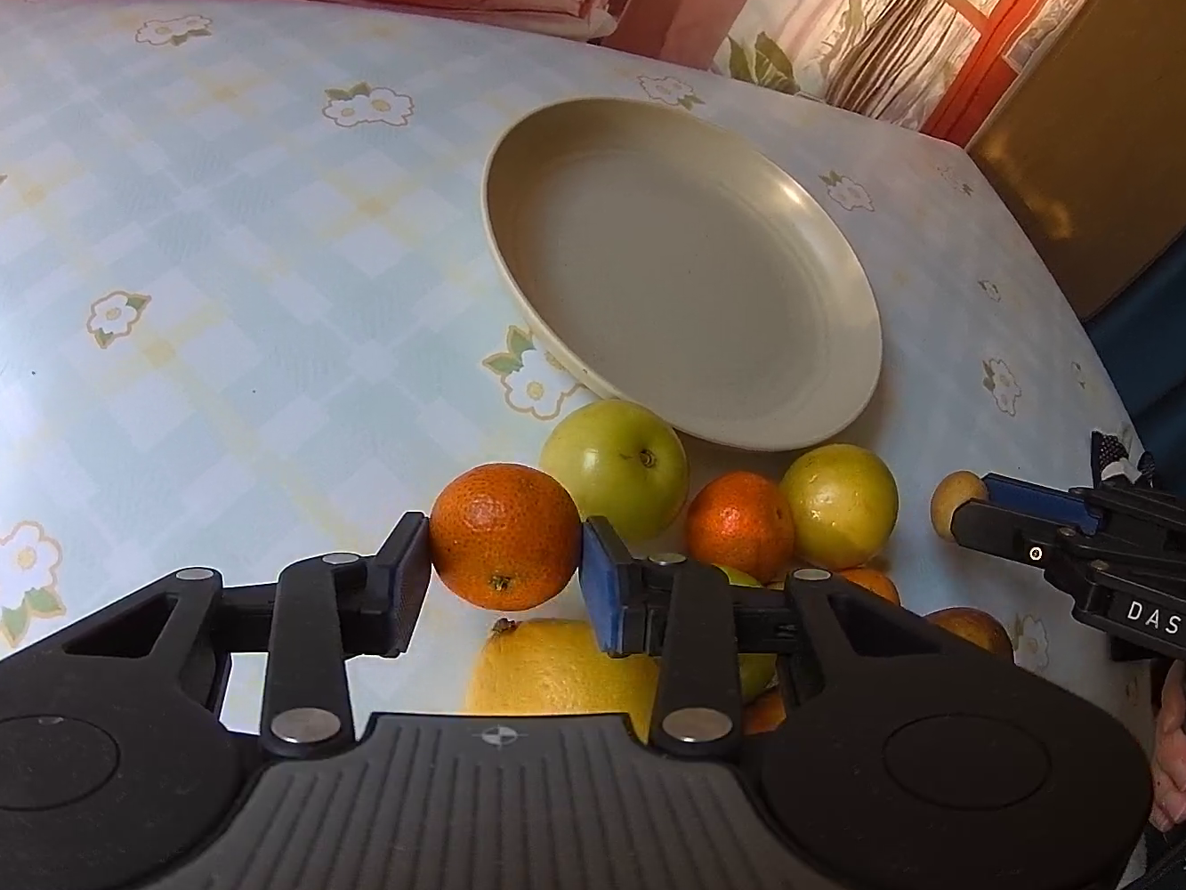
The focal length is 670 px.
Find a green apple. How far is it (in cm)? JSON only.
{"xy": [620, 462], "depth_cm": 18.3}
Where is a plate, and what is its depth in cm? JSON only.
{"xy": [680, 273], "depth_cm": 28.8}
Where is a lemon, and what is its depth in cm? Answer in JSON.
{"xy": [536, 667], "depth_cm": 14.3}
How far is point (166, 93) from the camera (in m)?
0.28
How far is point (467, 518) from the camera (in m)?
0.14
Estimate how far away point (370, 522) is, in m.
0.20
